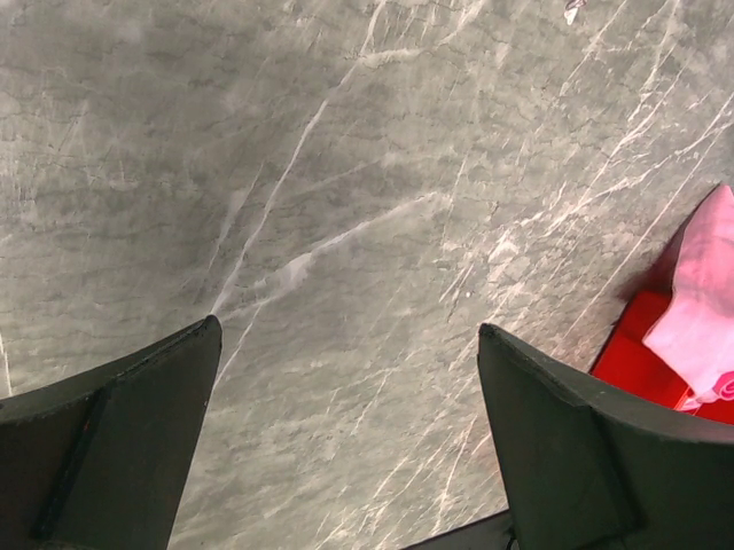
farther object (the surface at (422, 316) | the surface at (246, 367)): the surface at (422, 316)
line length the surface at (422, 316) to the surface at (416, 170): 0.092 m
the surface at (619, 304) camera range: 0.396 m
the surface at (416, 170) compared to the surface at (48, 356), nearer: the surface at (48, 356)
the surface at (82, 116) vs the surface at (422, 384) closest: the surface at (82, 116)
